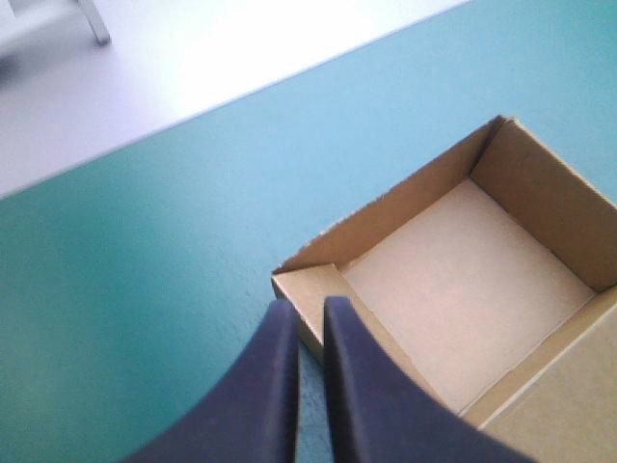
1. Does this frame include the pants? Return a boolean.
False
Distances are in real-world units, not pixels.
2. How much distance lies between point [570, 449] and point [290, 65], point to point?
38.0 inches
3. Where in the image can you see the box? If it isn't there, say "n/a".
[471, 280]
